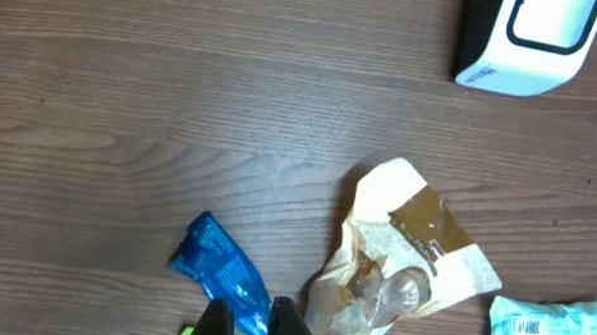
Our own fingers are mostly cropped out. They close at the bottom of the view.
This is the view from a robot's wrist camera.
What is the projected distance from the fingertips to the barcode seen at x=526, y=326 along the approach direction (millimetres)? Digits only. 211
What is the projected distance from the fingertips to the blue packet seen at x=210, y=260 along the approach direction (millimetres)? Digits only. 220
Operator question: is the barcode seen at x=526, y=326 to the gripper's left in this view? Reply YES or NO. NO
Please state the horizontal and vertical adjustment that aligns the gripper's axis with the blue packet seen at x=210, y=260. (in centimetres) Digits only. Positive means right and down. [-2.9, 15.3]
